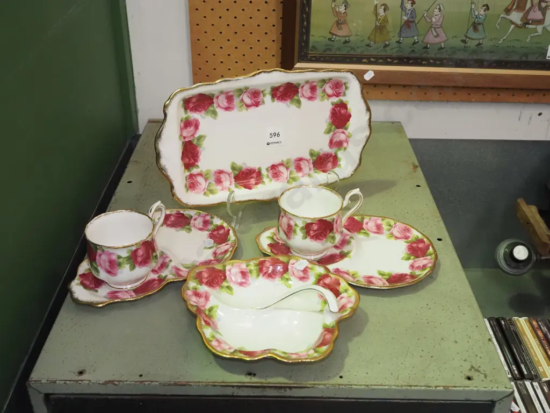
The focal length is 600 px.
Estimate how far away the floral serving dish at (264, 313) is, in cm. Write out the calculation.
Edge pixels: (181, 296), (359, 296)
True size ≈ 18.5 cm
Size in the image = 359 - 181 = 178 px
Distance from the camera = focal length · true size / size in the image = 600 · 18.5 / 178 = 62.4 cm
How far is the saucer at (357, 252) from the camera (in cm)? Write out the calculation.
Edge pixels: (262, 252), (436, 252)
True size ≈ 21.8 cm
Size in the image = 436 - 262 = 174 px
Distance from the camera = focal length · true size / size in the image = 600 · 21.8 / 174 = 75.2 cm
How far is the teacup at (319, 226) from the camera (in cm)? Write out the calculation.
Edge pixels: (278, 203), (362, 203)
True size ≈ 10.4 cm
Size in the image = 362 - 278 = 84 px
Distance from the camera = focal length · true size / size in the image = 600 · 10.4 / 84 = 74.3 cm
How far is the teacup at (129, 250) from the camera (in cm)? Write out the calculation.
Edge pixels: (123, 209), (123, 289)
True size ≈ 9.1 cm
Size in the image = 289 - 209 = 80 px
Distance from the camera = focal length · true size / size in the image = 600 · 9.1 / 80 = 68.2 cm
